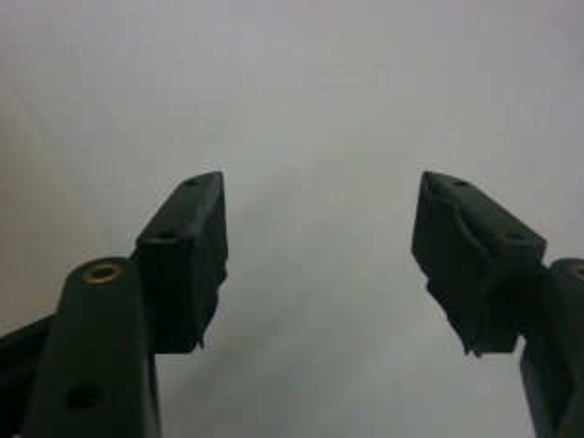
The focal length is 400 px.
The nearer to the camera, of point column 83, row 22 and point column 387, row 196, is point column 387, row 196.
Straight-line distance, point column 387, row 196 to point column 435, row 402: 9cm.
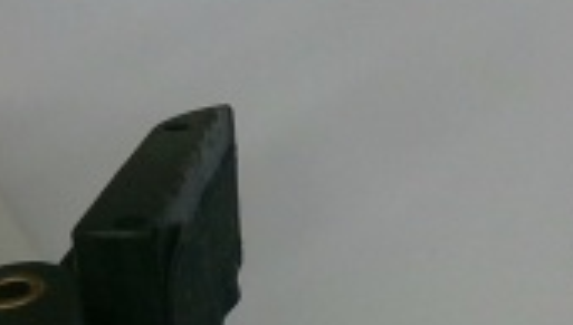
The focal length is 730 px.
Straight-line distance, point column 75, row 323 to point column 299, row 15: 24cm.
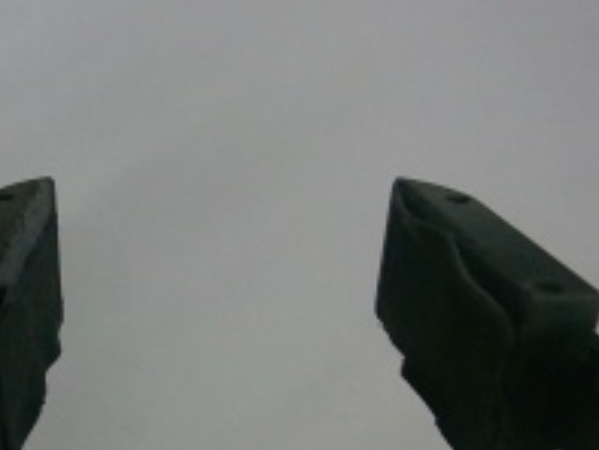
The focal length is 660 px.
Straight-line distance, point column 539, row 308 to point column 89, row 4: 25cm.
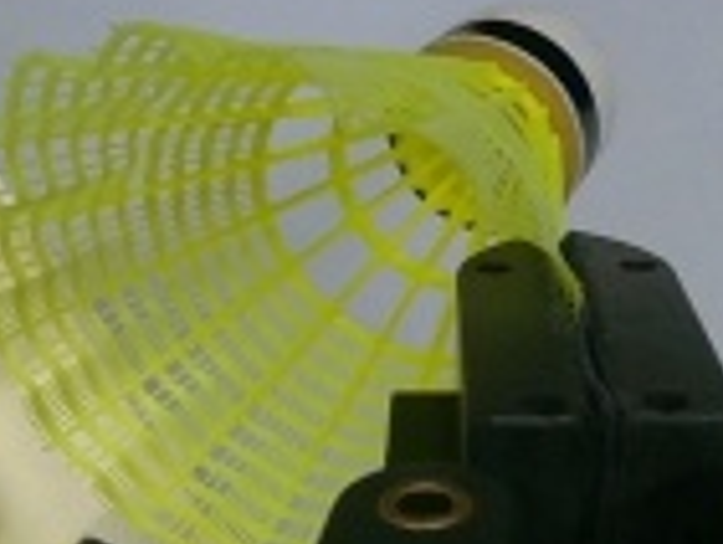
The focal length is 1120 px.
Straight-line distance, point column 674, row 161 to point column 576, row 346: 25cm.
